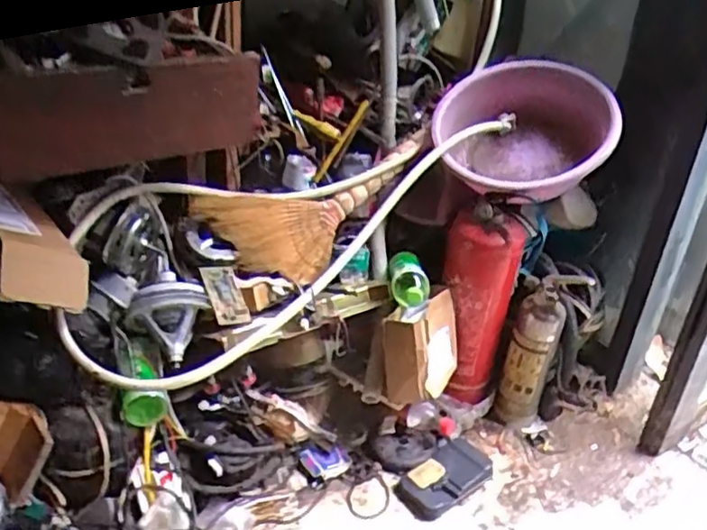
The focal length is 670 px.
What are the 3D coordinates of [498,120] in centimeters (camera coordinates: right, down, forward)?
(29.9, -29.9, 139.2)

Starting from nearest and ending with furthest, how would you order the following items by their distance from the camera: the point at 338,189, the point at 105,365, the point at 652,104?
the point at 105,365
the point at 338,189
the point at 652,104

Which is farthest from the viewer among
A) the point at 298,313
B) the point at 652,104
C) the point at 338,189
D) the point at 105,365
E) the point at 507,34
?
the point at 507,34

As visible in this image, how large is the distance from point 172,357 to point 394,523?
48.6cm

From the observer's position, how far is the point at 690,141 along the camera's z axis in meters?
1.30

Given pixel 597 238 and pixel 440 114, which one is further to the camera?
pixel 597 238

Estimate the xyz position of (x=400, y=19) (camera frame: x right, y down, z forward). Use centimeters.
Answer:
(9.7, -50.6, 138.8)

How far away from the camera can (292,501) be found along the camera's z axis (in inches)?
46.37

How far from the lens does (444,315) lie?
1265 millimetres

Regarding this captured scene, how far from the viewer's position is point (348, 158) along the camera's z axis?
1398mm

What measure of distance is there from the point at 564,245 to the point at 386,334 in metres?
0.57

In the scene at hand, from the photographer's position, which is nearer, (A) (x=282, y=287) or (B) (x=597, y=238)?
(A) (x=282, y=287)

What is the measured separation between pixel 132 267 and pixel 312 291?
0.995 ft

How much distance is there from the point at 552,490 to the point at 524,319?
0.33 meters

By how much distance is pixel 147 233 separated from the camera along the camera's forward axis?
1.16 m

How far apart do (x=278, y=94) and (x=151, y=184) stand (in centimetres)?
28.4

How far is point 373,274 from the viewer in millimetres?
1343

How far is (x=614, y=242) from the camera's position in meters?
1.54

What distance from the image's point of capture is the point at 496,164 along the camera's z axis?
1411 millimetres

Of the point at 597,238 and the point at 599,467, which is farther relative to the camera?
the point at 597,238

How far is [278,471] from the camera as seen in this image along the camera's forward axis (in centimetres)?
118.5

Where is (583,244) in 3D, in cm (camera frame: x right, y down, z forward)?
(53.0, -4.7, 155.2)

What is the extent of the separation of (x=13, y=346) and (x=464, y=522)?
79.7 cm
